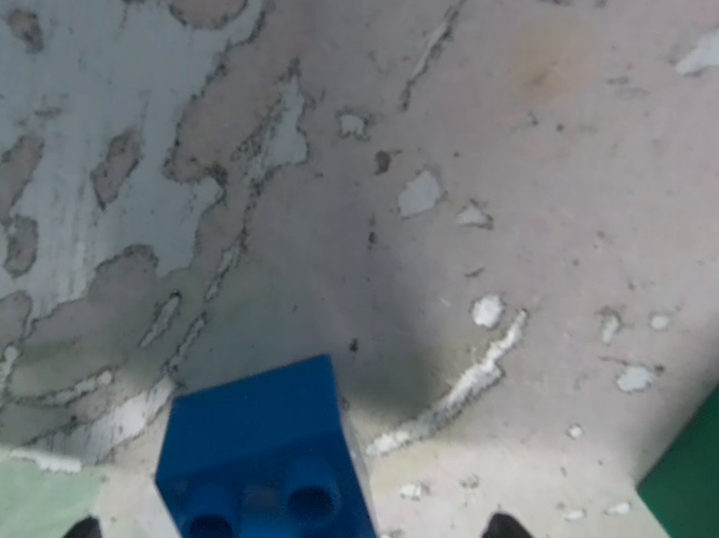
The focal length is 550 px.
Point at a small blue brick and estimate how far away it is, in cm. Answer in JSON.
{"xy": [264, 478], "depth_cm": 8.7}
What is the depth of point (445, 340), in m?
0.10
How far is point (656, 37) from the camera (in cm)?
8.4
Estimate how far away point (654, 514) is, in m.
0.11
